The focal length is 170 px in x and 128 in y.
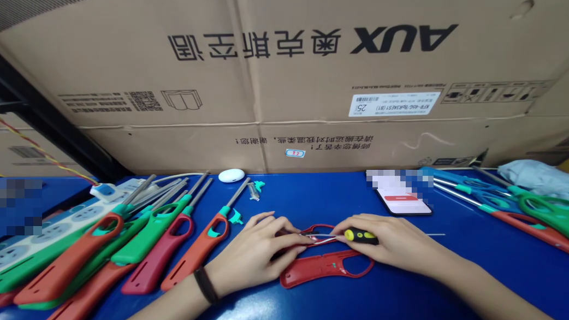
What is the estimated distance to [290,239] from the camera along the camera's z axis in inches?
8.65

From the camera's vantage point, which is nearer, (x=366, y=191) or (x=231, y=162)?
(x=366, y=191)

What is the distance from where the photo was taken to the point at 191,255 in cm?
23.7

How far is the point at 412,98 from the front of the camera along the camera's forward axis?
30.4 centimetres

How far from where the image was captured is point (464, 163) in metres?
0.434

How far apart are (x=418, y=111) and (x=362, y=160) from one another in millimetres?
160

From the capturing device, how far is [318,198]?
1.163ft

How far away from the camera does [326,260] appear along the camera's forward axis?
230 millimetres

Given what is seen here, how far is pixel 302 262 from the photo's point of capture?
0.226m

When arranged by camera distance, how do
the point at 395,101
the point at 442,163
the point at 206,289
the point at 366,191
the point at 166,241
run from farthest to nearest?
the point at 442,163
the point at 366,191
the point at 395,101
the point at 166,241
the point at 206,289

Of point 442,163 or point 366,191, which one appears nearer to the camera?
point 366,191

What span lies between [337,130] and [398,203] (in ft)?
0.730

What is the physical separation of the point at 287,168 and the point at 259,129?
14.7cm

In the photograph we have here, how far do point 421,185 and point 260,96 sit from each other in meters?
0.381

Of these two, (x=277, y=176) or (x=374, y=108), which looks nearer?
(x=374, y=108)

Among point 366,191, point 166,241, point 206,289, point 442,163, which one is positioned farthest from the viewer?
point 442,163

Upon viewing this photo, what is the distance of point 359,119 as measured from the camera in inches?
13.13

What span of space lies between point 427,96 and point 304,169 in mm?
295

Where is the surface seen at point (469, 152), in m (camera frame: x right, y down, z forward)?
(0.441, -0.023, 0.409)

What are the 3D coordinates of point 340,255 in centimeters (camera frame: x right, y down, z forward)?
(8.0, 18.1, 23.6)

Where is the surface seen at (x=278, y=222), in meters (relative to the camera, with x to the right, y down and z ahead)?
(-0.008, 0.118, 0.242)

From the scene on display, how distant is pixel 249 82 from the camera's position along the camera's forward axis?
29.9cm

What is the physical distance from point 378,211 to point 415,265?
14.4 cm
